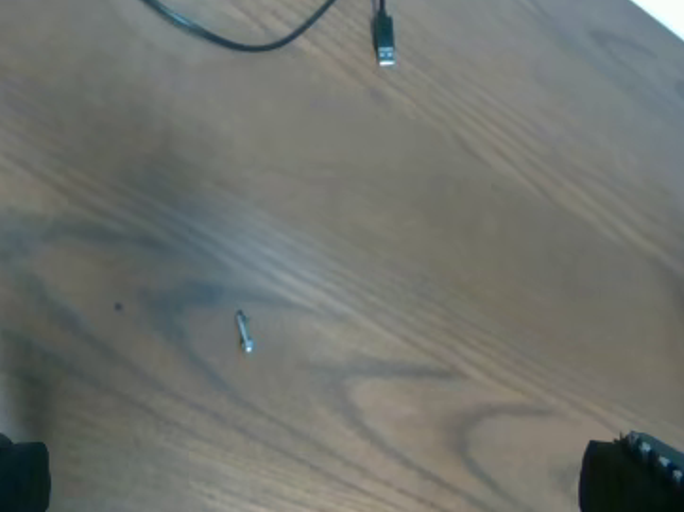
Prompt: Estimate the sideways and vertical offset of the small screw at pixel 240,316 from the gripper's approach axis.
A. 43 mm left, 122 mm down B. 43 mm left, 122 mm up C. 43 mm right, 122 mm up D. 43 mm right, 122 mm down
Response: A. 43 mm left, 122 mm down

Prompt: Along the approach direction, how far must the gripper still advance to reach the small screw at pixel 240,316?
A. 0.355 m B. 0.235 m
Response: B. 0.235 m

